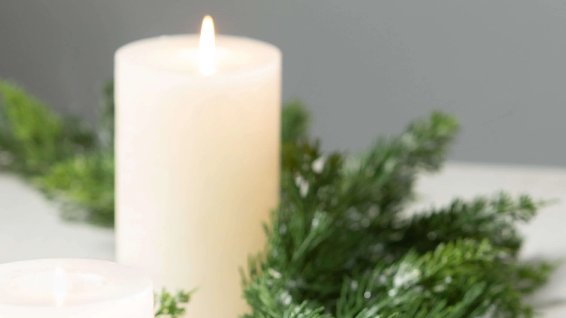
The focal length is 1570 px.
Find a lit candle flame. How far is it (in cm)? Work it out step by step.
Pixel: (207, 47)
Opposite edges: (206, 74), (207, 16)
Size in pixels = √((207 − 206)² + (74 − 16)²) = 58 px
Actual size ≈ 3.2 cm
Depth = focal length × actual size ÷ size in pixels = 1570 × 3.2 ÷ 58 = 86.6 cm
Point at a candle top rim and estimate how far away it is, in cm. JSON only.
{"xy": [54, 283], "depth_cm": 59.1}
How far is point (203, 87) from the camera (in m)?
0.843
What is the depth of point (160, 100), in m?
0.848
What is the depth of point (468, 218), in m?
0.925
